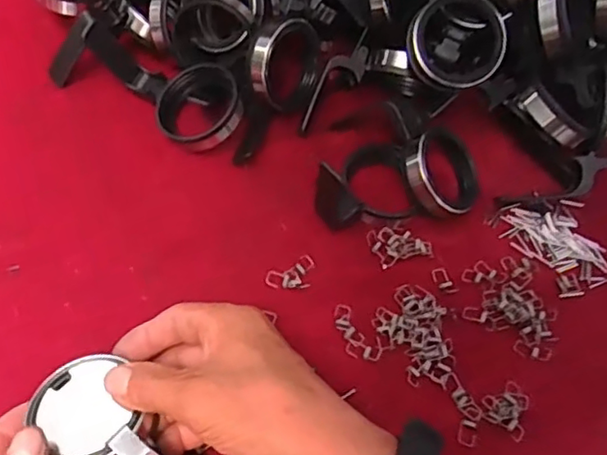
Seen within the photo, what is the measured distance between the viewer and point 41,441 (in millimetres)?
301

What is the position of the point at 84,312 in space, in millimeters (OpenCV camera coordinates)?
(-153, 59, 413)

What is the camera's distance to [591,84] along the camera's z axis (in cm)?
47.8

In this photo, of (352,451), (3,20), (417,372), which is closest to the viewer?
(352,451)

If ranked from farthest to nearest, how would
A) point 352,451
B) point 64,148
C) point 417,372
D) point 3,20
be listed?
point 3,20 > point 64,148 > point 417,372 > point 352,451

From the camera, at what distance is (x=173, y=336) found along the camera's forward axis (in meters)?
0.352

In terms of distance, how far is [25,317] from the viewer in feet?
1.333

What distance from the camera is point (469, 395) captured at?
41.2 cm

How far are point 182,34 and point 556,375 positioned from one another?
15.37 inches

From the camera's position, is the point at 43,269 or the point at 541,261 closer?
the point at 43,269

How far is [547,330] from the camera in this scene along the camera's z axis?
45.1 cm

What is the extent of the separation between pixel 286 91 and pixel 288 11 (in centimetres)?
6.8

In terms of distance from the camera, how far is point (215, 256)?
45.2cm

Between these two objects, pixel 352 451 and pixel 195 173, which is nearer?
pixel 352 451

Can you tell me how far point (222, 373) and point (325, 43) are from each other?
0.399 metres

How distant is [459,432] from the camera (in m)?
0.405

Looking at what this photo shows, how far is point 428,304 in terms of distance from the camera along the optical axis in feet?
1.468

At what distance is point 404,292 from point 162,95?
0.255 meters

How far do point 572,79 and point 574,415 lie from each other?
251 millimetres

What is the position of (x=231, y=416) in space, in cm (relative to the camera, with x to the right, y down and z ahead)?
(-3.4, 9.0, 28.4)

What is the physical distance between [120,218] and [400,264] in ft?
0.707

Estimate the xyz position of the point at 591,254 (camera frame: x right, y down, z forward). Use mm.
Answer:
(224, 22, 494)

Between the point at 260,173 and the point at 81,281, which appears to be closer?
the point at 81,281
